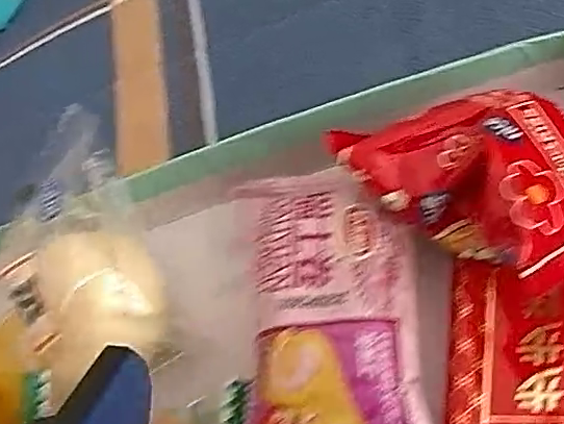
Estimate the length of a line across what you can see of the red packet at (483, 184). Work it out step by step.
True span ≈ 5.4 cm
Edge pixels: (440, 246), (544, 98)
Apparent span = sqrt((544 - 440)^2 + (246 - 98)^2) = 181 px
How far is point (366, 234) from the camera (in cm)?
18.9
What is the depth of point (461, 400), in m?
0.18
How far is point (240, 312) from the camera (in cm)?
22.1
